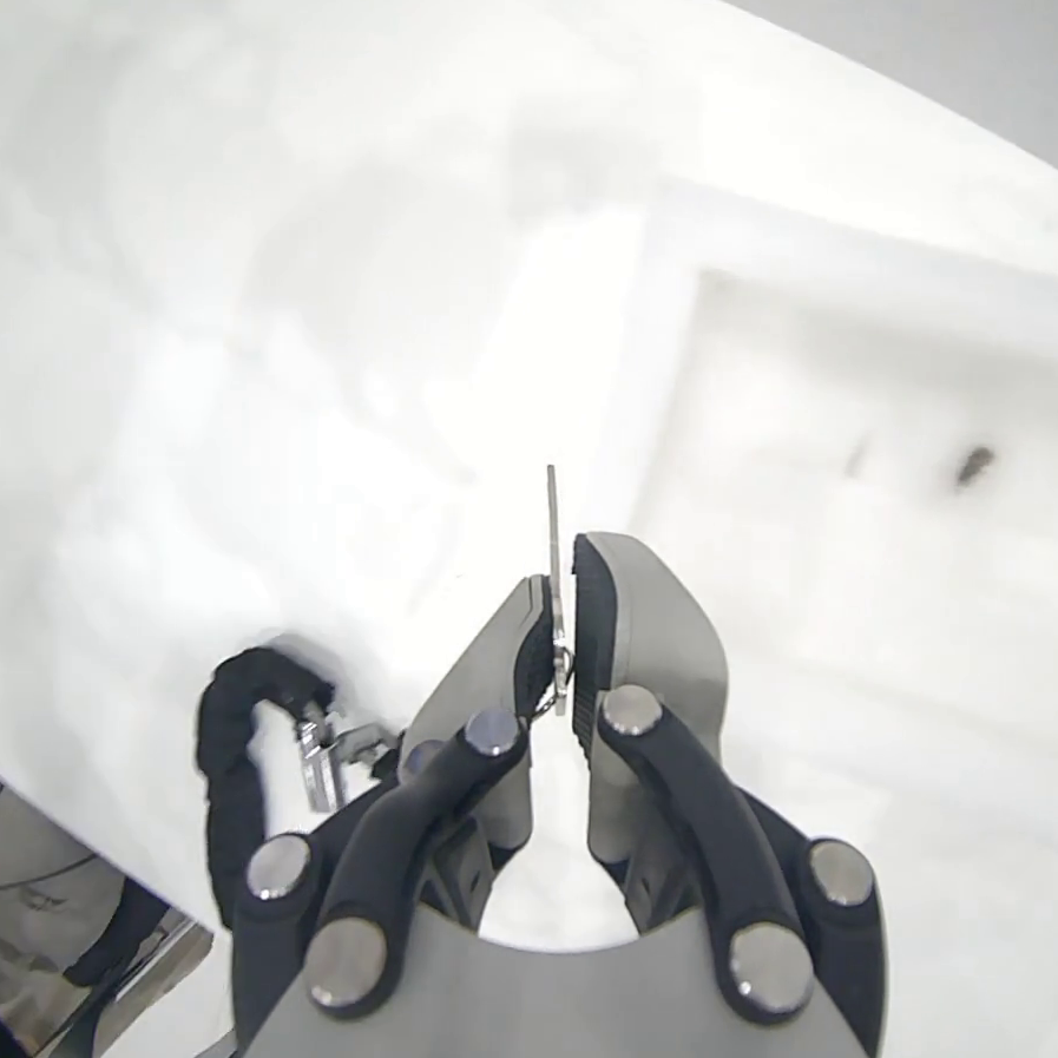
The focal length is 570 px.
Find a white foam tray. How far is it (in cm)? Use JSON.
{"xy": [1049, 643], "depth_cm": 19.2}
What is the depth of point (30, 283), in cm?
26.6
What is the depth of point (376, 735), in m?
0.289
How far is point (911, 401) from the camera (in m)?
0.182
